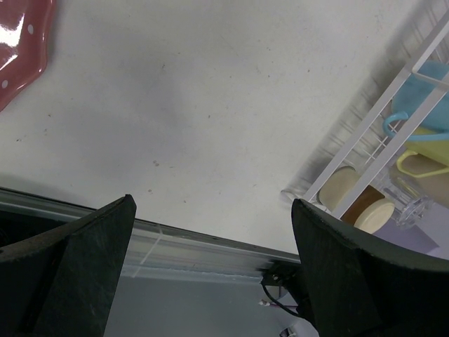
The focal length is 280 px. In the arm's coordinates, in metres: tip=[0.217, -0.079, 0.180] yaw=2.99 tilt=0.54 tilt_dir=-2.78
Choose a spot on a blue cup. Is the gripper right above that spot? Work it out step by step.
Blue cup: pixel (415, 90)
Where the gripper would land: (139, 97)
Gap right in the picture ≈ 0.334 m
Gap up in the picture ≈ -0.021 m, ignoring height (the point only appears above the landing spot because of the viewpoint)
Picture right, in the arm's axes = (cos(yaw), sin(yaw)) = (cos(2.99), sin(2.99)) = (-0.989, 0.151)
Picture up, in the arm's axes = (-sin(yaw), cos(yaw)) = (-0.151, -0.989)
Move = gap right × picture right + gap up × picture up = 0.334 × (-0.989, 0.151) + (-0.021) × (-0.151, -0.989) = (-0.327, 0.071) m
New position = tip + move = (0.217, -0.079) + (-0.327, 0.071) = (-0.110, -0.008) m
Length of the move = √((-0.327)² + 0.071²) = 0.335 m
Lined up (within 0.02 m)? 0.335 ≥ 0.02, so no
